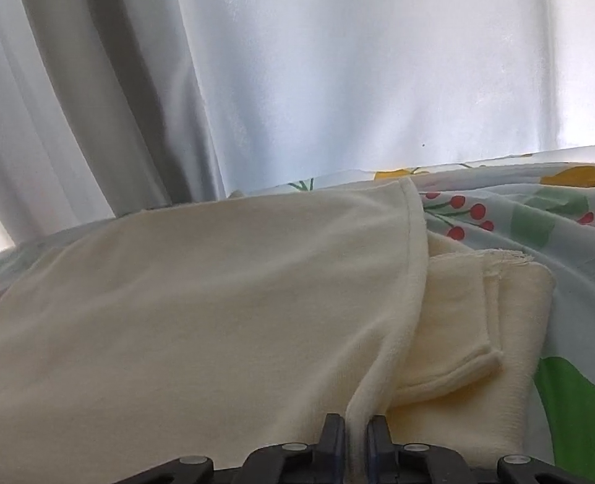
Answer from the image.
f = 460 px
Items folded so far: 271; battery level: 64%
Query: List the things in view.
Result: Cream folded cloth, patterned fabric, white curtain, black gripper
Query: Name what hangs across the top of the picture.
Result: It is a pale, sheer-looking curtain.
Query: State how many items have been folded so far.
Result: 271 items
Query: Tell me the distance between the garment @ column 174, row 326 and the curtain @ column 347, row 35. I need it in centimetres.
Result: Approx. 28.9 cm.
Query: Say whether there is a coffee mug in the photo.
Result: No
